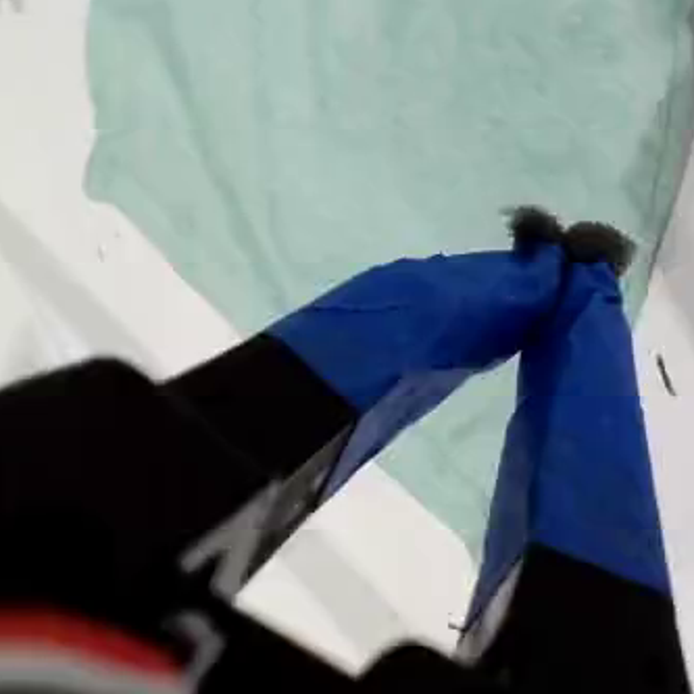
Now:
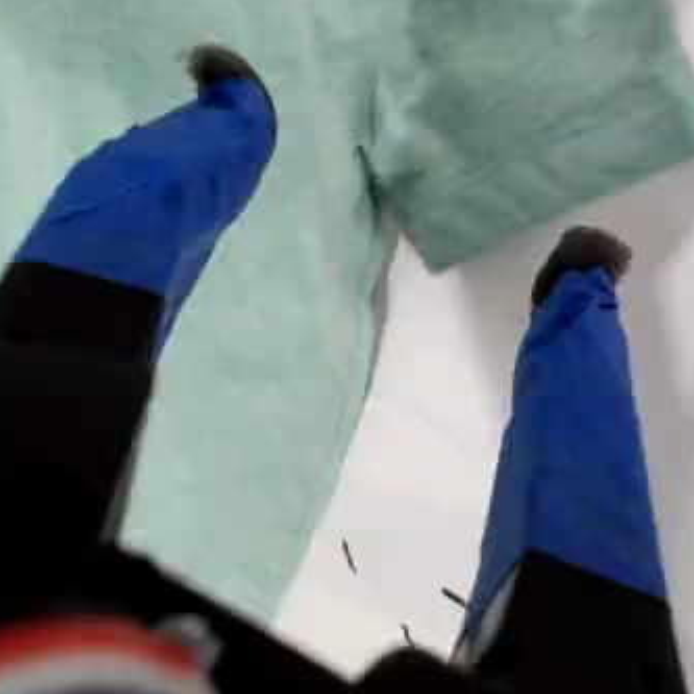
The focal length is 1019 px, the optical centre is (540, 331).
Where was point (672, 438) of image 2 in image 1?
out of view
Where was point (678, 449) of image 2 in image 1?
out of view
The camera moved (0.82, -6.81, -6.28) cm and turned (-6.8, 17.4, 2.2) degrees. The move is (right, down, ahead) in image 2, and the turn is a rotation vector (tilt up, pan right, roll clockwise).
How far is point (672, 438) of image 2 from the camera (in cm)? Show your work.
In image 1: out of view, so can't triangulate
Depth by eye ≈ 29.7 cm
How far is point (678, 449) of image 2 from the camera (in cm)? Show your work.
In image 1: out of view, so can't triangulate
Depth by eye ≈ 29.8 cm
